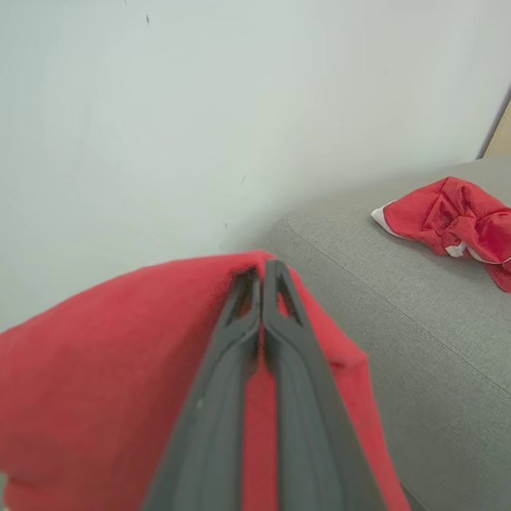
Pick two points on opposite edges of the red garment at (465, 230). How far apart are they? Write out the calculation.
Physical span ≈ 10.7 cm
Edge pixels: (453, 255), (485, 192)
Span in pixels = sqrt((485 - 453)^2 + (255 - 192)^2) = 71 px
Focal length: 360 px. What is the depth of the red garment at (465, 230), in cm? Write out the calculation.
Distance from the camera = focal length * physical span / span in pixels = 360 * 10.7 / 71 = 54.3 cm
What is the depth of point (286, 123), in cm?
67.6
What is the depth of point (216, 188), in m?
0.65
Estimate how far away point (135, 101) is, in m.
0.48
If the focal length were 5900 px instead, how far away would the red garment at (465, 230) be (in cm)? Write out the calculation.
Distance from the camera = focal length * physical span / span in pixels = 5900 * 10.7 / 71 = 889.2 cm
